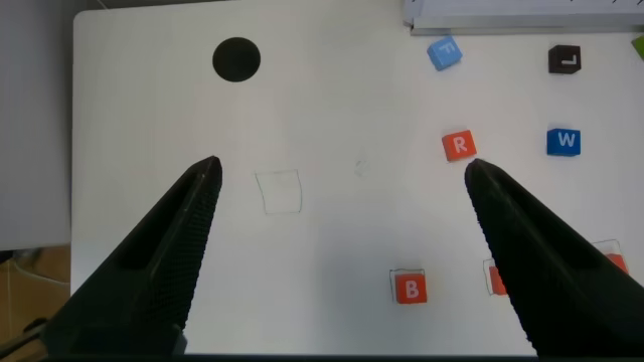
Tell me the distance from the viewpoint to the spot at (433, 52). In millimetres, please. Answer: 388 millimetres
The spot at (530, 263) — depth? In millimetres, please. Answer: 84 millimetres
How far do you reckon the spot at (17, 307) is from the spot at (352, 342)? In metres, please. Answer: 1.24 metres
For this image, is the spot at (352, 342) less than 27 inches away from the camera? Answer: Yes
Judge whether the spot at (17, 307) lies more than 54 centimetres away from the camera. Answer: Yes
